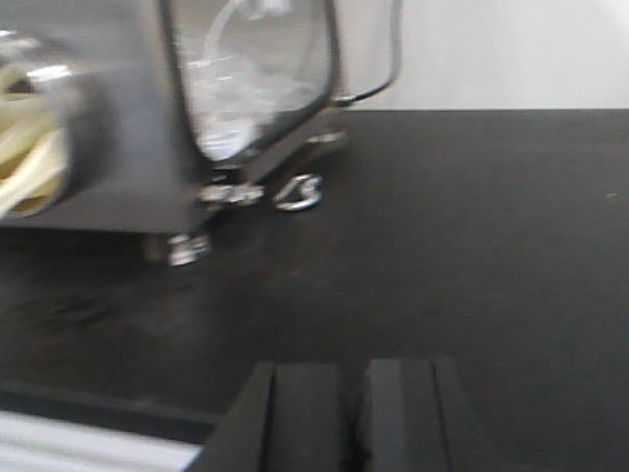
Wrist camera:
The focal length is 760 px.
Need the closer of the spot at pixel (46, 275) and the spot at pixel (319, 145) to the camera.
spot at pixel (46, 275)
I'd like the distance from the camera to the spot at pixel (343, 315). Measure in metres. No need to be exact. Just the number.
0.56
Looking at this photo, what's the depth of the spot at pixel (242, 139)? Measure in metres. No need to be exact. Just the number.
0.78
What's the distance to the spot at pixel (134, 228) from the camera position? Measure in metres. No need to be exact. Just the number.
0.66
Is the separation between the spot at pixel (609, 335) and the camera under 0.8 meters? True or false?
true
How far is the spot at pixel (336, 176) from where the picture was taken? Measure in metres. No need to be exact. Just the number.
0.85
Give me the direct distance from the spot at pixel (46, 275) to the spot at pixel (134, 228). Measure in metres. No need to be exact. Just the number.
0.10
